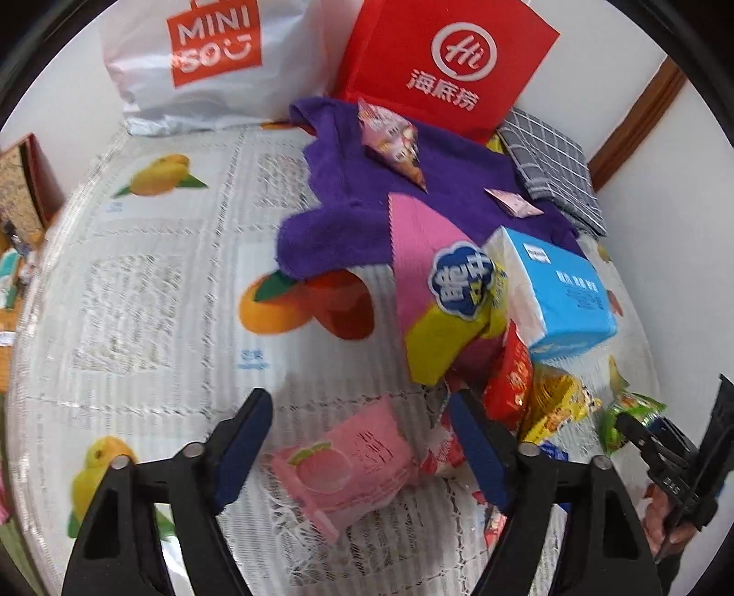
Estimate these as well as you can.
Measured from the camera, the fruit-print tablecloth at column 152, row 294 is 13 cm away.
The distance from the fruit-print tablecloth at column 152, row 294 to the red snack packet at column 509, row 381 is 21 cm.
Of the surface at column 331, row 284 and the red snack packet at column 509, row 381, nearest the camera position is the red snack packet at column 509, row 381.
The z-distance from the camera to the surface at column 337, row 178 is 18 cm.
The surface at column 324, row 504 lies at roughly 11 cm from the camera.
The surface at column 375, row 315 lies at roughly 18 cm from the camera.
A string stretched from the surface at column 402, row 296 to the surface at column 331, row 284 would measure 6 cm.
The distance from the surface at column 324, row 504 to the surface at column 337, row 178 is 19 cm.
